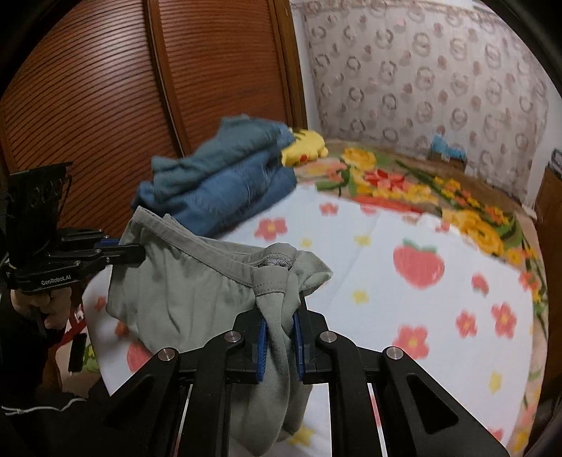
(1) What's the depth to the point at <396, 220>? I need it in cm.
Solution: 30.3 cm
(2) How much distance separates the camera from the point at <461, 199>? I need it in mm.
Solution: 738 mm
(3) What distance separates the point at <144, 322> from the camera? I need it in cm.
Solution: 15.8 cm
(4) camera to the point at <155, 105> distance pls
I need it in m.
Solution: 0.630 m
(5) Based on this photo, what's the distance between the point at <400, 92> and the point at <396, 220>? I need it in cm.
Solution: 175.4 cm
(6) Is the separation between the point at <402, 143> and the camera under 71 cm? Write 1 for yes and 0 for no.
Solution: 0
